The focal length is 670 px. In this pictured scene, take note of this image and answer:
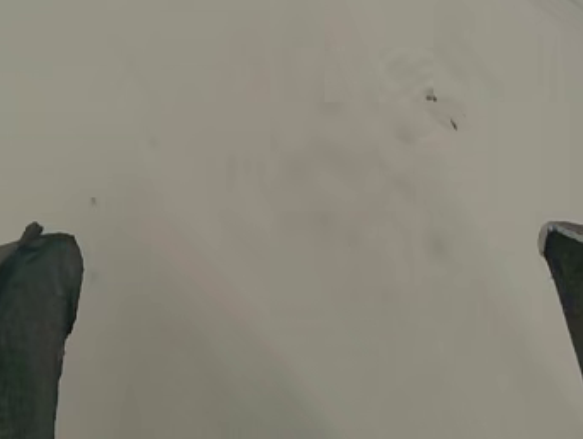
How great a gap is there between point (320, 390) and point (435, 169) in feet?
0.273

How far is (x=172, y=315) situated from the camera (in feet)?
0.431

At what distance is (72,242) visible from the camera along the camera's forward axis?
9.7 cm

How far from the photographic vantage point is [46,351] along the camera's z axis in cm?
8.3

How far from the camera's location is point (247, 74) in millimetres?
181

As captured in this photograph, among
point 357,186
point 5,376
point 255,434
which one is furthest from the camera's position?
point 357,186

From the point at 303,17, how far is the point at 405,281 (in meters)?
0.089

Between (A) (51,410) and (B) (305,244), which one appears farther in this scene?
(B) (305,244)

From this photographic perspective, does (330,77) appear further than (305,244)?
Yes

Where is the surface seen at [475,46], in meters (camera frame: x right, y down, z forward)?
(0.065, -0.062, 0.237)

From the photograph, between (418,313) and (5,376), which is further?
(418,313)

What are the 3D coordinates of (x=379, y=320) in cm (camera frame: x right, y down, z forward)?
(2.0, 2.3, 15.7)

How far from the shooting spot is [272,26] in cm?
19.6

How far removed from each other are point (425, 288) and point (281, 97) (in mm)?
64

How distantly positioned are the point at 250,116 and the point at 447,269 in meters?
0.065

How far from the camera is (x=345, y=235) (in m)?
0.168

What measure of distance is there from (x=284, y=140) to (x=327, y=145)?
0.013 m

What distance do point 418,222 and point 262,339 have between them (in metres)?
0.062

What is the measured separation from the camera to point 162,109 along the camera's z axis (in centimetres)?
16.2

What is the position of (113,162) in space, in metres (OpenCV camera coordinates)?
(-0.040, -0.013, 0.146)

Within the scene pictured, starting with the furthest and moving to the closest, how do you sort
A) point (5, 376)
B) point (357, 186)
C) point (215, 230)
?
point (357, 186), point (215, 230), point (5, 376)

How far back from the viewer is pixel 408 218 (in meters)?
0.180

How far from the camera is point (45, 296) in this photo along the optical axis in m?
0.084
